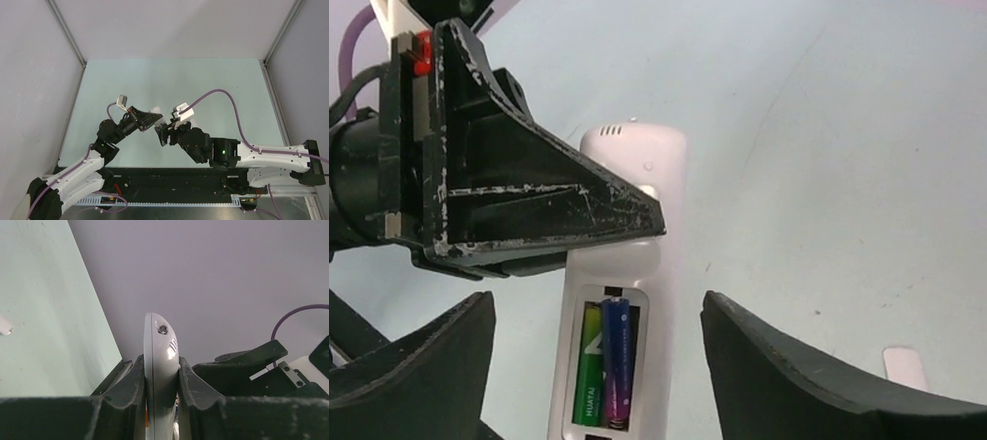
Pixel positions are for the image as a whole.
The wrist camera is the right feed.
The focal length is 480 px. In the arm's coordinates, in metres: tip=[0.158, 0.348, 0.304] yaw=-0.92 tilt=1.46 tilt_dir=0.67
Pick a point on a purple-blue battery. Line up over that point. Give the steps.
Purple-blue battery: pixel (618, 364)
Going straight down, the gripper lands at: (616, 344)
Offset right in the image ≈ -0.001 m
Offset up in the image ≈ -0.006 m
Image right, in the arm's axes = (cos(yaw), sin(yaw)) = (cos(-0.92), sin(-0.92)) = (0.606, -0.796)
Image up, in the arm's axes = (-sin(yaw), cos(yaw)) = (0.796, 0.606)
Move = offset right * image right + offset up * image up = -0.001 * (0.606, -0.796) + (-0.006) * (0.796, 0.606) = (-0.005, -0.003) m
New position = tip + move = (0.158, 0.348) + (-0.005, -0.003) = (0.153, 0.345) m
Length of the move = sqrt((-0.005)^2 + (-0.003)^2) = 0.006 m
Lined up before the move (within 0.02 m)? 0.006 < 0.02, so yes
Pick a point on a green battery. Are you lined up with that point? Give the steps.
Green battery: pixel (587, 381)
Going straight down, the gripper lands at: (616, 344)
Offset right in the image ≈ -0.013 m
Offset up in the image ≈ -0.010 m
Image right, in the arm's axes = (cos(yaw), sin(yaw)) = (cos(-0.92), sin(-0.92)) = (0.606, -0.796)
Image up, in the arm's axes = (-sin(yaw), cos(yaw)) = (0.796, 0.606)
Move = offset right * image right + offset up * image up = -0.013 * (0.606, -0.796) + (-0.010) * (0.796, 0.606) = (-0.016, 0.004) m
New position = tip + move = (0.158, 0.348) + (-0.016, 0.004) = (0.142, 0.352) m
Length of the move = sqrt((-0.016)^2 + 0.004^2) = 0.016 m
Lined up (within 0.02 m)? 0.016 < 0.02, so yes
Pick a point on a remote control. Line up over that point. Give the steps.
Remote control: pixel (620, 276)
Going straight down, the gripper lands at: (616, 344)
Offset right in the image ≈ 0.004 m
Offset up in the image ≈ 0.023 m
Image right, in the arm's axes = (cos(yaw), sin(yaw)) = (cos(-0.92), sin(-0.92)) = (0.606, -0.796)
Image up, in the arm's axes = (-sin(yaw), cos(yaw)) = (0.796, 0.606)
Move = offset right * image right + offset up * image up = 0.004 * (0.606, -0.796) + 0.023 * (0.796, 0.606) = (0.021, 0.011) m
New position = tip + move = (0.158, 0.348) + (0.021, 0.011) = (0.179, 0.359) m
Length of the move = sqrt(0.021^2 + 0.011^2) = 0.024 m
Lined up before the move (within 0.02 m)? 0.024 >= 0.02, so no
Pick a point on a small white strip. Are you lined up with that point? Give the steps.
Small white strip: pixel (906, 364)
Going straight down, the gripper lands at: (616, 344)
Offset right in the image ≈ 0.198 m
Offset up in the image ≈ 0.063 m, after correcting for the viewing angle (in raw pixels, the point is below the landing spot)
Image right, in the arm's axes = (cos(yaw), sin(yaw)) = (cos(-0.92), sin(-0.92)) = (0.606, -0.796)
Image up, in the arm's axes = (-sin(yaw), cos(yaw)) = (0.796, 0.606)
Move = offset right * image right + offset up * image up = 0.198 * (0.606, -0.796) + 0.063 * (0.796, 0.606) = (0.170, -0.119) m
New position = tip + move = (0.158, 0.348) + (0.170, -0.119) = (0.328, 0.229) m
Length of the move = sqrt(0.170^2 + (-0.119)^2) = 0.208 m
Lined up (within 0.02 m)? 0.208 >= 0.02, so no
